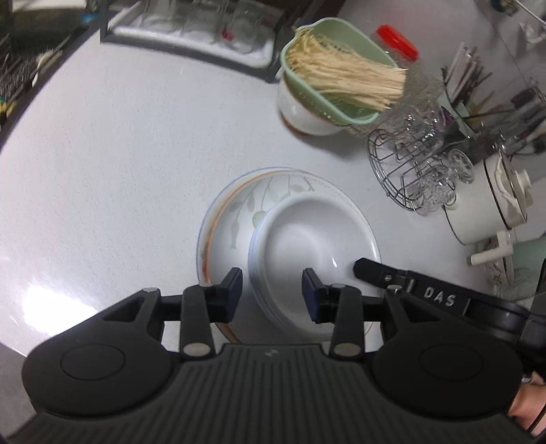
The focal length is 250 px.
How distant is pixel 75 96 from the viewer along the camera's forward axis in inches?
8.77

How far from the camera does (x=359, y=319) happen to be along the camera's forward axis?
7.6 centimetres

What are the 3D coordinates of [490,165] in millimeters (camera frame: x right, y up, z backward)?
(454, 103, -383)

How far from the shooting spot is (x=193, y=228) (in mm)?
243

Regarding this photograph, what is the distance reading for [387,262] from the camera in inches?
13.52

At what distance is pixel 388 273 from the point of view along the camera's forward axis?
0.574 feet

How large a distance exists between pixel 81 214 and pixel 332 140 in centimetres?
35.1

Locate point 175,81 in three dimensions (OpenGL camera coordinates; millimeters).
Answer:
(-132, 180, -295)

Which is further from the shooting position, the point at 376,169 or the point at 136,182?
the point at 376,169

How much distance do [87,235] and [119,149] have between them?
0.099 m

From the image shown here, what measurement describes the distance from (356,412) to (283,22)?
1.554 feet

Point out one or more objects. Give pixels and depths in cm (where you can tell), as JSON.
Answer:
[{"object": "plain white bowl", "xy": [307, 239]}, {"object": "leaf-patterned plate", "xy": [235, 218], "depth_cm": 22.9}, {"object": "pale countertop", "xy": [119, 153], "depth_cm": 23.2}]

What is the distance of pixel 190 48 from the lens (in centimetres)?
30.9

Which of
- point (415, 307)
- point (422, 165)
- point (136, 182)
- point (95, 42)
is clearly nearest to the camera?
point (415, 307)

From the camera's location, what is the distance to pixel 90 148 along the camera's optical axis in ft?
0.715

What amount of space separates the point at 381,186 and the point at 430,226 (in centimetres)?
14.8

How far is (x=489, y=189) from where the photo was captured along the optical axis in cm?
37.6

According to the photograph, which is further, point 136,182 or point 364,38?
point 364,38
